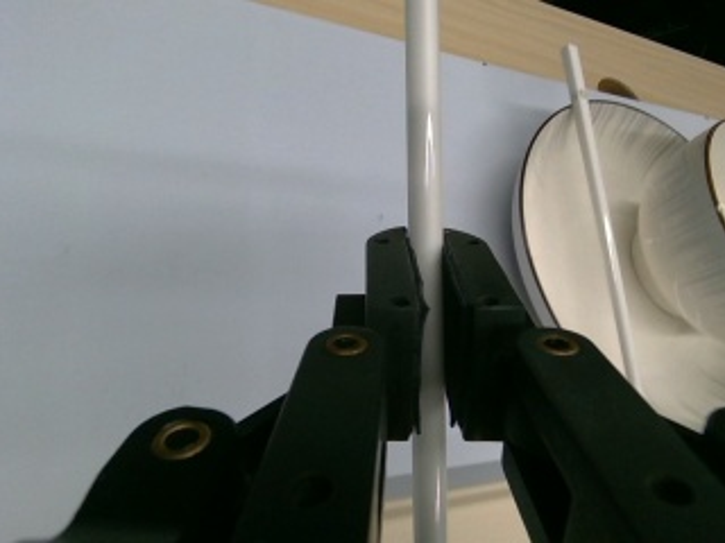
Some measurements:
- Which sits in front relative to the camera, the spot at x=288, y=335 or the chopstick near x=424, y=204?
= chopstick near x=424, y=204
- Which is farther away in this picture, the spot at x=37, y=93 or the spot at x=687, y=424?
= spot at x=687, y=424
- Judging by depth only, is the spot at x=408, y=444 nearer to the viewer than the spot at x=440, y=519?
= no
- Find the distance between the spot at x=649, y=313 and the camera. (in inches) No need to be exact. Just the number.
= 10
